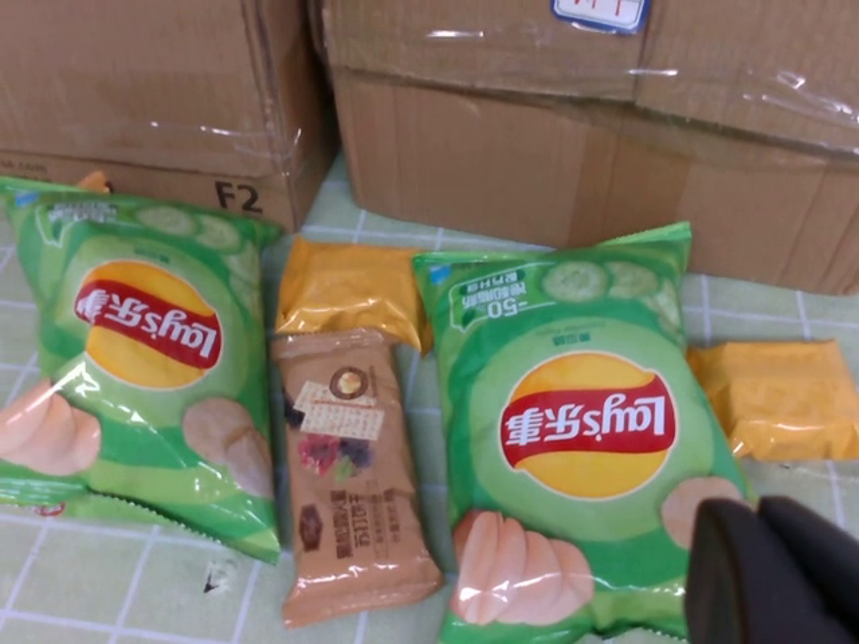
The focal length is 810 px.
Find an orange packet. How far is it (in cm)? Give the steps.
Location: (783, 396)
Edges: (773, 342), (774, 458)
Size in the image = √((774 - 773)² + (458 - 342)²) = 116 px
Physical size ≈ 5.5 cm
Depth = focal length × physical size / size in the image = 810 × 5.5 / 116 = 38.4 cm
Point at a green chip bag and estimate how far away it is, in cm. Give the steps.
Location: (588, 450)
Edges: (448, 447), (718, 427)
Size in the image = √((718 - 448)² + (447 - 427)²) = 271 px
Physical size ≈ 10.6 cm
Depth = focal length × physical size / size in the image = 810 × 10.6 / 271 = 31.7 cm
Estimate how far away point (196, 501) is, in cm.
32.5
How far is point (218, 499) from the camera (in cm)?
32.7
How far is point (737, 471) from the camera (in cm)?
31.4
